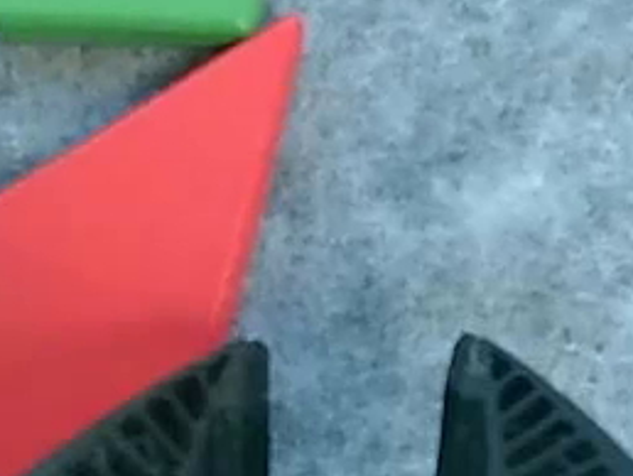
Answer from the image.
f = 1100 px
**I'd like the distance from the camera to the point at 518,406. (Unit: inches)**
4.4 in.

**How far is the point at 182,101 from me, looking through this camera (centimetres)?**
13.6 cm.

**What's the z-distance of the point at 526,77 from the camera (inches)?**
5.6 in.

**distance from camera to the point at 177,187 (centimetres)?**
13.5 cm.

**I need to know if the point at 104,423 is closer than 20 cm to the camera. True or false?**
True.

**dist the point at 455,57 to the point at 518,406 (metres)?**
0.052 m.

